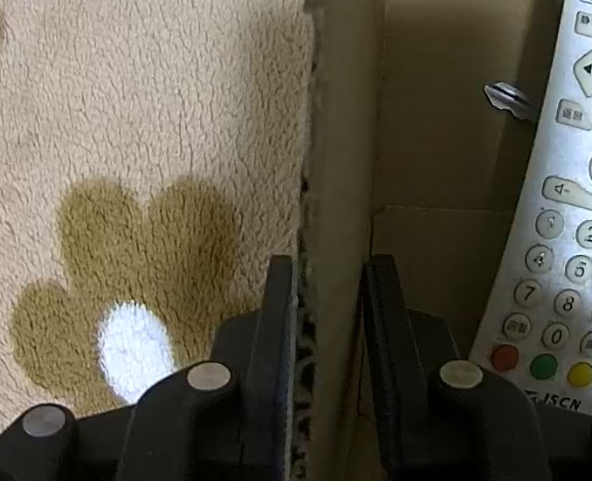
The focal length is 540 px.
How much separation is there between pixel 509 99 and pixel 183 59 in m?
0.11

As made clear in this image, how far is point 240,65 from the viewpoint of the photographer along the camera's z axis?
170 mm

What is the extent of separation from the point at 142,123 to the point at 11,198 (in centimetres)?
6.6

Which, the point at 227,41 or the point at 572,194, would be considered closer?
the point at 572,194

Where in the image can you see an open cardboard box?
(346,54)

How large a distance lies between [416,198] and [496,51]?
2.07 inches

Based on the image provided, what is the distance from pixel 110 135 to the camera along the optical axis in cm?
18.1

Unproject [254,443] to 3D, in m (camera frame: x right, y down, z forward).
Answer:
(-0.006, 0.029, 0.072)

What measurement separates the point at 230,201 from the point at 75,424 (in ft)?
0.35

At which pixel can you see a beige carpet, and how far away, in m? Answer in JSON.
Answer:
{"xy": [58, 54], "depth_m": 0.188}

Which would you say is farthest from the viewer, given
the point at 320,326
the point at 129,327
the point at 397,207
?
the point at 129,327

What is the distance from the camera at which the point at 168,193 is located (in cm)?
17.6

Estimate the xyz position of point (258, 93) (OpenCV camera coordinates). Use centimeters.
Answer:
(-1.2, -4.7, 16.9)

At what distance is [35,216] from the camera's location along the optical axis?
0.19 m

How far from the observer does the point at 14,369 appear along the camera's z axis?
0.19 metres

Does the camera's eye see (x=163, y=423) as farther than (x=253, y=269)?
No

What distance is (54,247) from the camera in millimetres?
187

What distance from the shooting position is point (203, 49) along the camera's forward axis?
17.4cm

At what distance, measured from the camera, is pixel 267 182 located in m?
0.17
